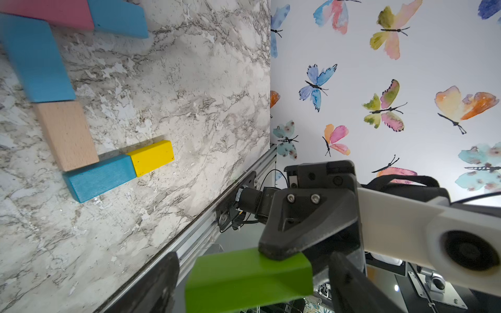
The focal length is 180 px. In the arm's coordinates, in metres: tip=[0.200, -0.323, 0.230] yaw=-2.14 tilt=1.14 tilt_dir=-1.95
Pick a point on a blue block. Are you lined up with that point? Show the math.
Blue block: at (119, 18)
Spot straight below the gripper: (253, 258)
Error right in the image ≈ 0.072 m (measured in the arm's xy plane; from this camera angle, the point appears left of the landing spot)
Error up in the image ≈ 0.158 m
Image right, in the arm's axes = (cos(yaw), sin(yaw)) = (cos(-2.14), sin(-2.14)) = (-0.539, -0.842)
Image up, in the arm's axes = (-sin(yaw), cos(yaw)) = (0.842, -0.539)
Move = error right × image right + error up × image up = 0.072 × (-0.539, -0.842) + 0.158 × (0.842, -0.539) = (0.094, -0.146) m
New position = tip + move = (0.200, -0.323) + (0.094, -0.146) = (0.294, -0.469) m
Distance to move = √(0.094² + (-0.146)²) = 0.174 m
Lined up (within 0.02 m)? 0.174 ≥ 0.02, so no
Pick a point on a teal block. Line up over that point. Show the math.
Teal block: at (100, 178)
Spot straight below the gripper: (253, 258)
Error right in the image ≈ 0.024 m (measured in the arm's xy plane; from this camera angle, the point appears left of the landing spot)
Error up in the image ≈ 0.000 m
Image right, in the arm's axes = (cos(yaw), sin(yaw)) = (cos(-2.14), sin(-2.14)) = (-0.539, -0.842)
Image up, in the arm's axes = (-sin(yaw), cos(yaw)) = (0.842, -0.539)
Move = error right × image right + error up × image up = 0.024 × (-0.539, -0.842) + 0.000 × (0.842, -0.539) = (-0.013, -0.020) m
New position = tip + move = (0.200, -0.323) + (-0.013, -0.020) = (0.187, -0.343) m
Distance to move = √((-0.013)² + (-0.020)²) = 0.024 m
Lined up before moving (within 0.02 m)? 0.024 ≥ 0.02, so no
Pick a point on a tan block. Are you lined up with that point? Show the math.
Tan block: at (67, 136)
Spot straight below the gripper: (253, 258)
Error right in the image ≈ 0.006 m (measured in the arm's xy plane; from this camera angle, the point appears left of the landing spot)
Error up in the image ≈ 0.048 m
Image right, in the arm's axes = (cos(yaw), sin(yaw)) = (cos(-2.14), sin(-2.14)) = (-0.539, -0.842)
Image up, in the arm's axes = (-sin(yaw), cos(yaw)) = (0.842, -0.539)
Move = error right × image right + error up × image up = 0.006 × (-0.539, -0.842) + 0.048 × (0.842, -0.539) = (0.037, -0.031) m
New position = tip + move = (0.200, -0.323) + (0.037, -0.031) = (0.237, -0.354) m
Distance to move = √(0.037² + (-0.031)²) = 0.048 m
Lined up (within 0.02 m)? 0.048 ≥ 0.02, so no
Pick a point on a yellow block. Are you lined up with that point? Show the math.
Yellow block: at (150, 157)
Spot straight below the gripper: (253, 258)
Error right in the image ≈ 0.084 m (measured in the arm's xy plane; from this camera angle, the point appears left of the landing spot)
Error up in the image ≈ 0.006 m
Image right, in the arm's axes = (cos(yaw), sin(yaw)) = (cos(-2.14), sin(-2.14)) = (-0.539, -0.842)
Image up, in the arm's axes = (-sin(yaw), cos(yaw)) = (0.842, -0.539)
Move = error right × image right + error up × image up = 0.084 × (-0.539, -0.842) + 0.006 × (0.842, -0.539) = (-0.040, -0.074) m
New position = tip + move = (0.200, -0.323) + (-0.040, -0.074) = (0.160, -0.397) m
Distance to move = √((-0.040)² + (-0.074)²) = 0.084 m
Lined up (within 0.02 m)? 0.084 ≥ 0.02, so no
